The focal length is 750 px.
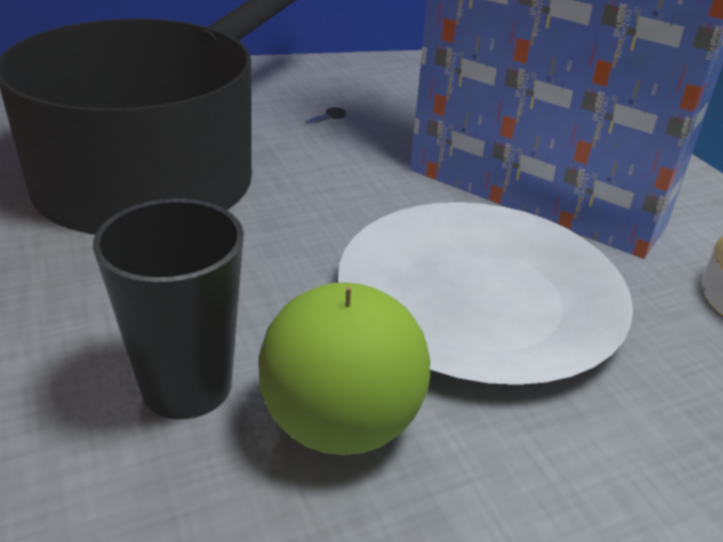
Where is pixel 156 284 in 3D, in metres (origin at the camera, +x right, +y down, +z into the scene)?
(-0.088, 0.006, 0.325)

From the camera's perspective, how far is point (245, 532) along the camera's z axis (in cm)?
33.9

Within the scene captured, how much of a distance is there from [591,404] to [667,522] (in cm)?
7.6

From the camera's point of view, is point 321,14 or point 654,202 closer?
point 654,202

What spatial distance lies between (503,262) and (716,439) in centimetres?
17.2

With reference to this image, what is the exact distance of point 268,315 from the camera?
45.9 cm

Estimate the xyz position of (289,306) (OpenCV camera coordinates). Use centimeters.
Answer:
(-3.4, 1.7, 35.9)

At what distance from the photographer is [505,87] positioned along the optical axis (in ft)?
1.726

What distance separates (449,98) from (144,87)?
0.836 ft

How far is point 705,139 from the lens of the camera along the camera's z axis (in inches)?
99.37

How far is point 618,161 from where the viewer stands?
503 mm

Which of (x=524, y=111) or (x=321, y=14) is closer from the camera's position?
(x=524, y=111)

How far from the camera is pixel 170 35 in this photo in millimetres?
597

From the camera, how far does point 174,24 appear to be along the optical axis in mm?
591

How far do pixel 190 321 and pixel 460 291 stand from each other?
19.6 cm

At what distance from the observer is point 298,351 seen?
337 mm

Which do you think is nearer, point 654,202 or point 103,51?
point 654,202
